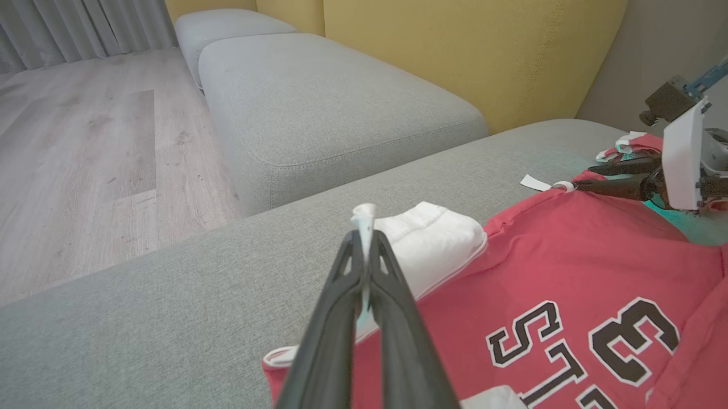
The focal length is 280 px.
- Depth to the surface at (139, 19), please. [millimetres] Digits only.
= 2383
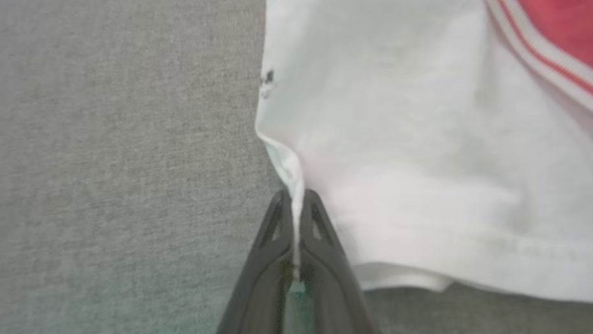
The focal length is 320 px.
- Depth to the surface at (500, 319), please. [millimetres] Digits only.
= 87
